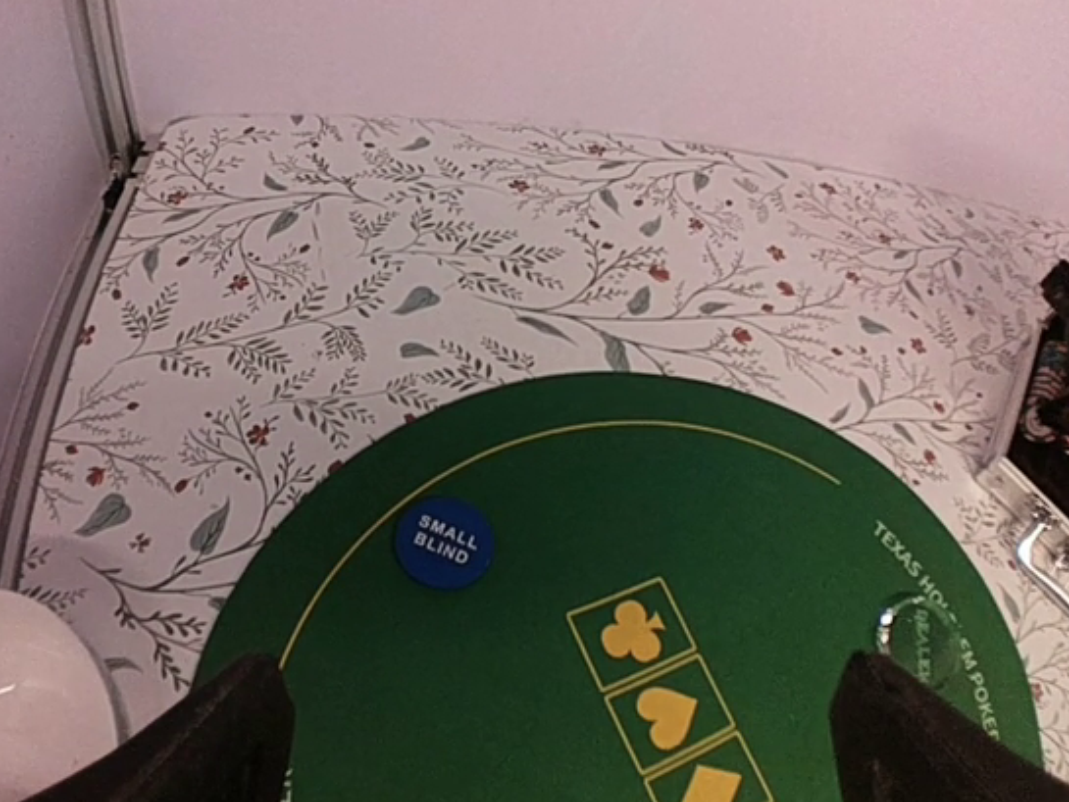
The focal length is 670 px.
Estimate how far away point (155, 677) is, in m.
0.247
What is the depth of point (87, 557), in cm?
26.9
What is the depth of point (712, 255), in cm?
49.9
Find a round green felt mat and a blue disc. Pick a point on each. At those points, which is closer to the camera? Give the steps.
Round green felt mat: at (762, 548), depth ≈ 35.5 cm
Blue disc: at (444, 542), depth ≈ 31.7 cm
Compare the depths: 31.7 < 35.5
Answer: blue disc
